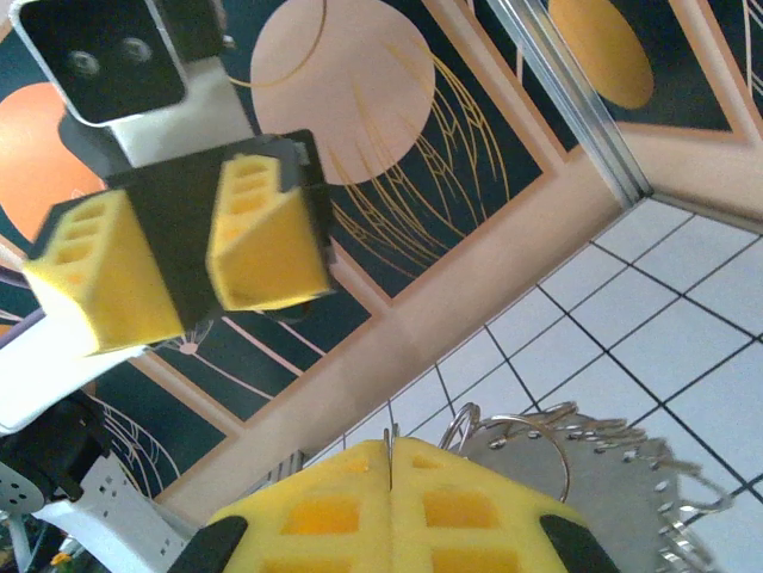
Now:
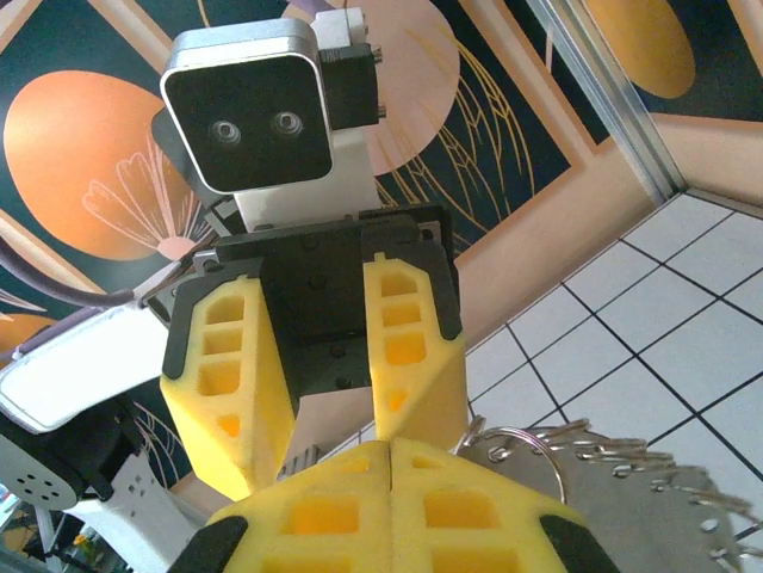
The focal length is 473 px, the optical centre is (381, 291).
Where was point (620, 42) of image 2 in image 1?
[585, 55]
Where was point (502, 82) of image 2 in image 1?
[476, 94]
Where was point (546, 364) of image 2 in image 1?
[523, 363]
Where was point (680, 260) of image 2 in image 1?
[646, 261]
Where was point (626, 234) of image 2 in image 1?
[596, 237]
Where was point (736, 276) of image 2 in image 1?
[696, 274]
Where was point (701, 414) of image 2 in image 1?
[666, 404]
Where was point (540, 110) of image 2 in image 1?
[513, 119]
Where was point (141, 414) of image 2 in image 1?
[123, 423]
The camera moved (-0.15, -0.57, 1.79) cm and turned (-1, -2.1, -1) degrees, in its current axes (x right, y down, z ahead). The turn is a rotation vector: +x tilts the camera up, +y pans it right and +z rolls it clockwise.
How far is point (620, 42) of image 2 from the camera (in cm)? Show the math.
Same point in image 1: (585, 55)
Lens distortion: small
Corrected for the turn = (585, 55) rotated by (1, 2.1, 1) degrees = (612, 44)
Shift in x = 612 − 620 = -8 px, too small to triangulate
Estimated depth ≈ 56.8 cm
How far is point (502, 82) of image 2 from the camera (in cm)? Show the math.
Same point in image 1: (476, 94)
Lens distortion: small
Corrected for the turn = (476, 94) rotated by (1, 2.1, 1) degrees = (499, 84)
Shift in x = 499 − 502 = -3 px, too small to triangulate
Estimated depth ≈ 64.1 cm
